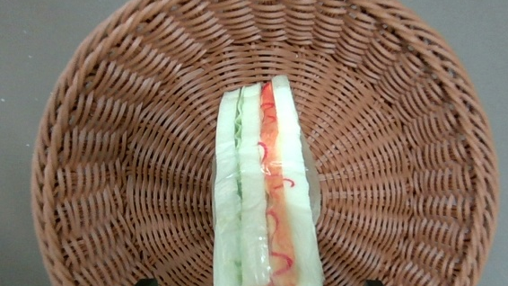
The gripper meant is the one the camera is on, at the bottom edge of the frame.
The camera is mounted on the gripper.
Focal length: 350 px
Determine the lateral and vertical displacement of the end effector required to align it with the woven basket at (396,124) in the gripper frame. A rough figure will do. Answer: right: 0.09 m, up: 0.07 m
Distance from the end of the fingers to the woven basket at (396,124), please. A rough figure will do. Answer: 0.16 m
